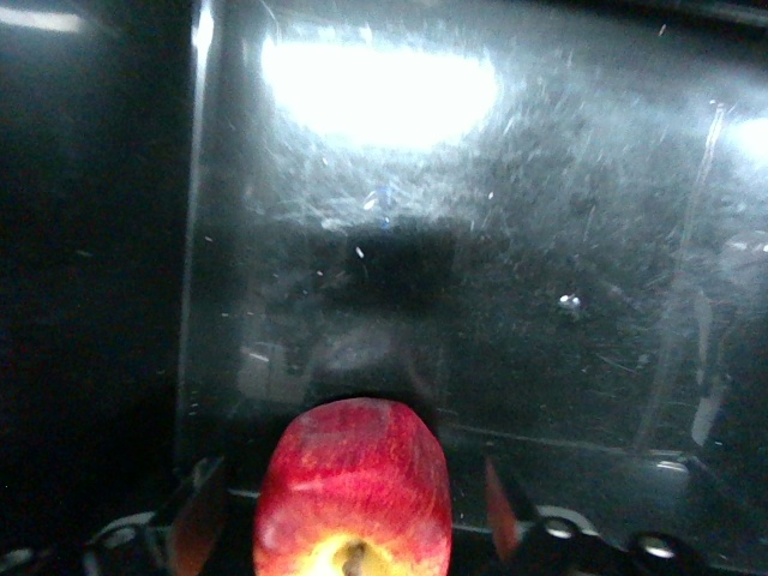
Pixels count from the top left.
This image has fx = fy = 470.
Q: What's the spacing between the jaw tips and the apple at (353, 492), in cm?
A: Straight-line range from the fingertips to the apple at (353, 492): 2.7 cm.
